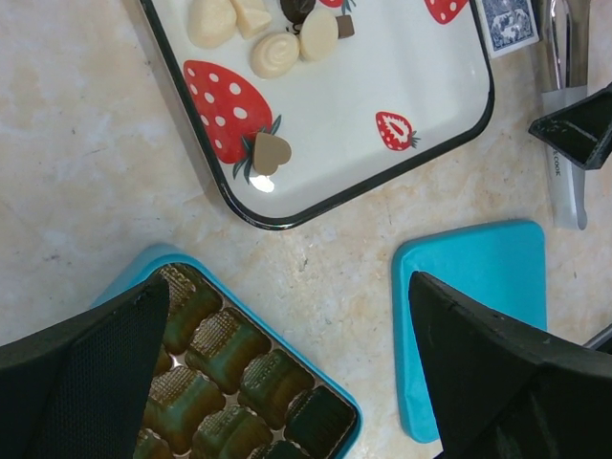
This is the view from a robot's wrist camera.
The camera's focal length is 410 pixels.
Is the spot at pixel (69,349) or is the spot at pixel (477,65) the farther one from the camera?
The spot at pixel (477,65).

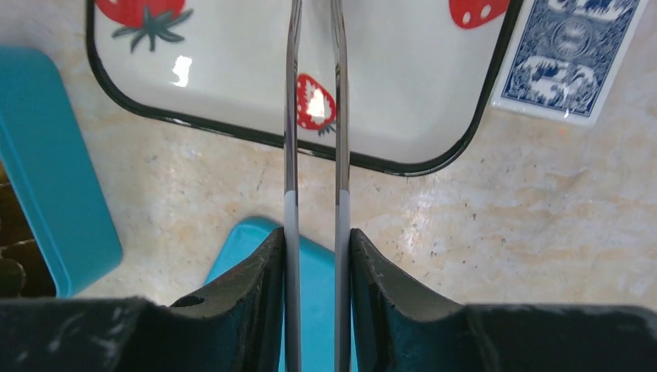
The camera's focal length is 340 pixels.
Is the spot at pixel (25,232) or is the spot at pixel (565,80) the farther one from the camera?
The spot at pixel (25,232).

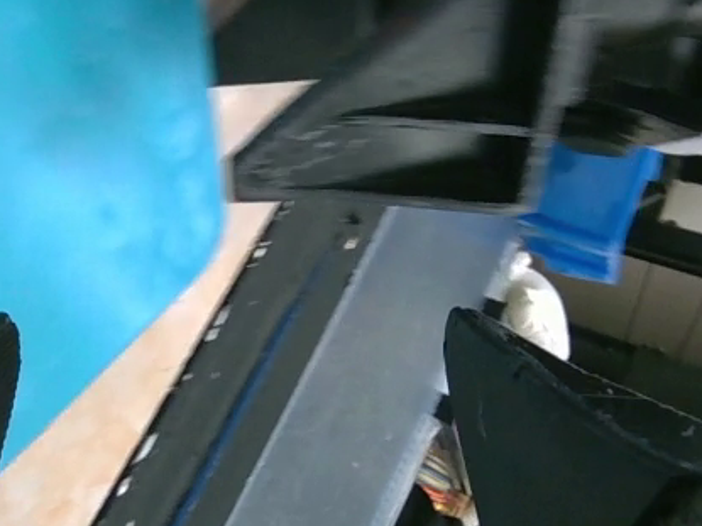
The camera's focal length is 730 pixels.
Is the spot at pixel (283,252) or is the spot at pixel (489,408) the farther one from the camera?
The spot at pixel (283,252).

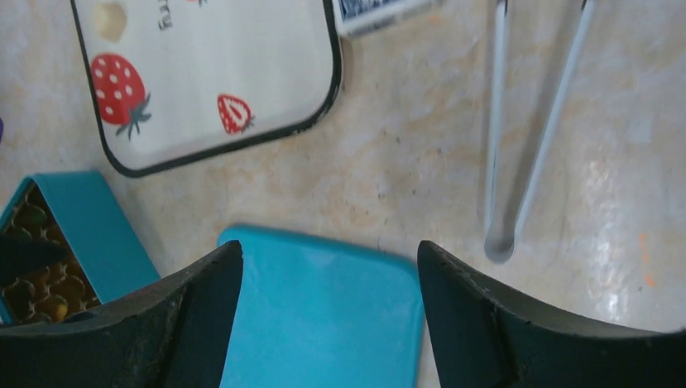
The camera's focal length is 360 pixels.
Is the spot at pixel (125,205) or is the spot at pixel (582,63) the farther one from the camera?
The spot at pixel (125,205).

